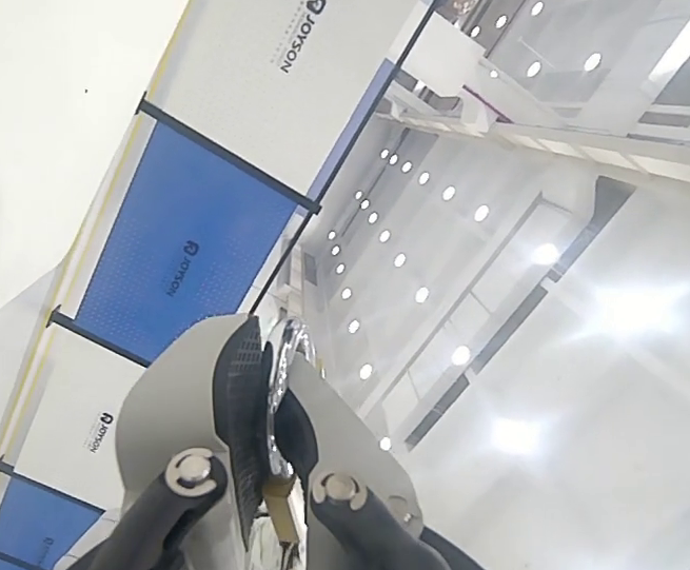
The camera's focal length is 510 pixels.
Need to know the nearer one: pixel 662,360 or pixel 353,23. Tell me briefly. Pixel 353,23 is in front.
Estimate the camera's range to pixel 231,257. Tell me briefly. Somewhere near 3.18 metres.
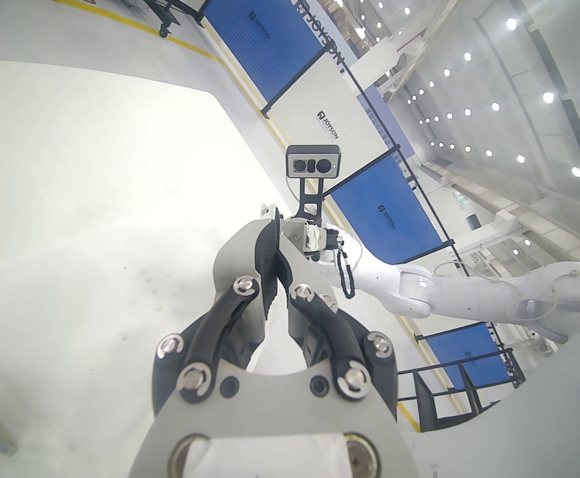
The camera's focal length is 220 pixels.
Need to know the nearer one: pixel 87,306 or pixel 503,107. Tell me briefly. Pixel 87,306 is in front.
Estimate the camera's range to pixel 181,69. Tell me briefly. Somewhere near 1.88 metres.
